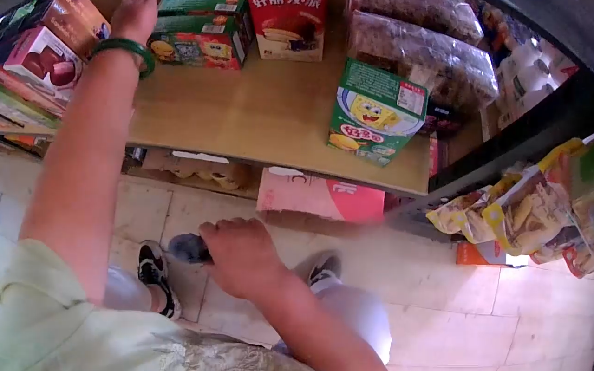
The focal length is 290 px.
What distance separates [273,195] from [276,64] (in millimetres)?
234

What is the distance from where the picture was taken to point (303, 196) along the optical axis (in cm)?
52.4

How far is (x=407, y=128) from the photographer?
27.5cm

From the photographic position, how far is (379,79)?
258mm

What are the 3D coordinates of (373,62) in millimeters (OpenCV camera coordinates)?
(86, -128, 276)

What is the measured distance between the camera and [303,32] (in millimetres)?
371

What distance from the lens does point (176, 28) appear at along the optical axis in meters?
0.350

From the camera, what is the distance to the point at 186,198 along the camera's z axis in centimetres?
87.9

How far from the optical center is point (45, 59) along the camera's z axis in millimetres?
205

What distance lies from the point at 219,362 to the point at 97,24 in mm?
517

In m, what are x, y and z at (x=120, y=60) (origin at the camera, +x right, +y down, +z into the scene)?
(-0.183, -0.143, 0.247)

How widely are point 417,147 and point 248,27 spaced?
321 millimetres

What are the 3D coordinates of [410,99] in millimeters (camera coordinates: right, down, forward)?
(112, -82, 252)

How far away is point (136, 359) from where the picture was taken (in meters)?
0.175

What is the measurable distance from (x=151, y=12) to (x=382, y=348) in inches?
21.27

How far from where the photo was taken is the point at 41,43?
0.620 ft
